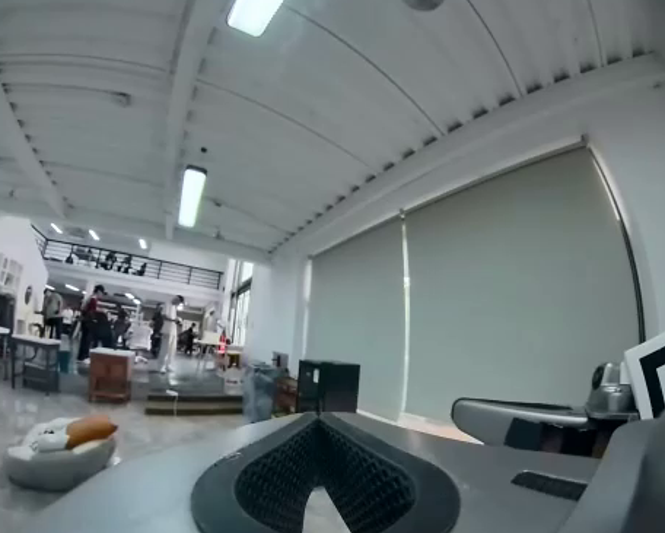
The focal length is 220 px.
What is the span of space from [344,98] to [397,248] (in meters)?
1.404

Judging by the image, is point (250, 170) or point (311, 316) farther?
point (311, 316)

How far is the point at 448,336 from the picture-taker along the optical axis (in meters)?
1.590

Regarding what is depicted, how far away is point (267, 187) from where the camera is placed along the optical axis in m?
2.432

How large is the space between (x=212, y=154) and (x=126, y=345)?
453.0 cm

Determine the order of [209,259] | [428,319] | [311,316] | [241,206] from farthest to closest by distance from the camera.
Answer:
[209,259] > [311,316] > [241,206] > [428,319]

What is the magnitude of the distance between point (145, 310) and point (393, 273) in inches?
223.28

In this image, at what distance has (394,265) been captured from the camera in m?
2.209

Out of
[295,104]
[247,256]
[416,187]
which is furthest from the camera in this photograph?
[247,256]

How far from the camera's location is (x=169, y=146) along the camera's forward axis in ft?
4.998

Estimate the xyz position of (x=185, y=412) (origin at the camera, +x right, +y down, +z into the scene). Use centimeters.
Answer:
(-204.1, 199.1, 226.0)

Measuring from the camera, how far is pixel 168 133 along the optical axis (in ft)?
4.572

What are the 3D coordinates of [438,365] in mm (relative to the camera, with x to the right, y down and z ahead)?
(862, 763, 1576)

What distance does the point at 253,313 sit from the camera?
4.354 meters

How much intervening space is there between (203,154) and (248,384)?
2911 millimetres

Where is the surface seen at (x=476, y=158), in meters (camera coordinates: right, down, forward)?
(1.140, -0.885, 1.575)

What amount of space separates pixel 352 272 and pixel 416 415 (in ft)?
5.589

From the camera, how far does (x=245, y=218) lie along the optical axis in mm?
3069

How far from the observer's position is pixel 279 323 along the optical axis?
3.532 meters

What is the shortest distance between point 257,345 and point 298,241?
2329 mm

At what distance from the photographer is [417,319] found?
1.845m

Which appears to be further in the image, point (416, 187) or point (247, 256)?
point (247, 256)

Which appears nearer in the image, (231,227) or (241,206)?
(241,206)
